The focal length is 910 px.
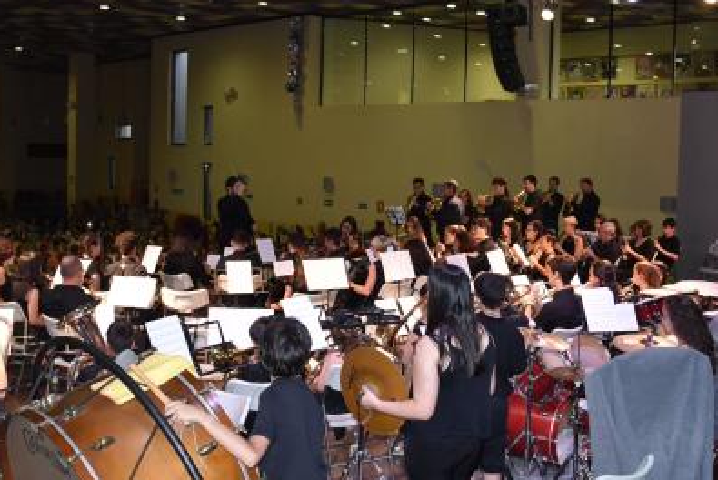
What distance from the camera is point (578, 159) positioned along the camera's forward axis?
15.5m

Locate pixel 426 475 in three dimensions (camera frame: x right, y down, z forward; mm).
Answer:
(292, 1021, 4001)

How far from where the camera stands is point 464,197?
15.2m

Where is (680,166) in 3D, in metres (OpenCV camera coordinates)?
(4.83, -1.11, 13.62)

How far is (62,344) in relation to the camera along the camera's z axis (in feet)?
10.0

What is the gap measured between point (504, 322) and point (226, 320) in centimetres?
215

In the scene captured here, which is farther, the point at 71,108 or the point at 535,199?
the point at 71,108

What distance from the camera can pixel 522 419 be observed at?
20.7 feet

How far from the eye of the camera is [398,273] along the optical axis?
29.7ft

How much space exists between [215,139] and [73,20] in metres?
4.25

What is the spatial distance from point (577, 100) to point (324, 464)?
42.3ft

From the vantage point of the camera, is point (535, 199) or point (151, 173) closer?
point (535, 199)

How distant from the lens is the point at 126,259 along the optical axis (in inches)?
409

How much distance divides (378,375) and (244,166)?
1662cm

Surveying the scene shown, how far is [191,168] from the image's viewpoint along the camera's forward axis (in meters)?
22.8

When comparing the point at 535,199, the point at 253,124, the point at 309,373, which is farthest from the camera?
the point at 253,124

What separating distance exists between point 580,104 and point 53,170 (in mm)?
23520

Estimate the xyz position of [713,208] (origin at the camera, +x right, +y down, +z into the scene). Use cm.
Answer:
(524, -47, 1344)

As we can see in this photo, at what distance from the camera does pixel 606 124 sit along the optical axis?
15.1 m

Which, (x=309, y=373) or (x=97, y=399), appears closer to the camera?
(x=97, y=399)

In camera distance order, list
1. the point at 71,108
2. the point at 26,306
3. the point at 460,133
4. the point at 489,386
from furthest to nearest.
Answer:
the point at 71,108 > the point at 460,133 > the point at 26,306 > the point at 489,386

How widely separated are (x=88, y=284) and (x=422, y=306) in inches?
187

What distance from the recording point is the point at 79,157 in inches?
1137
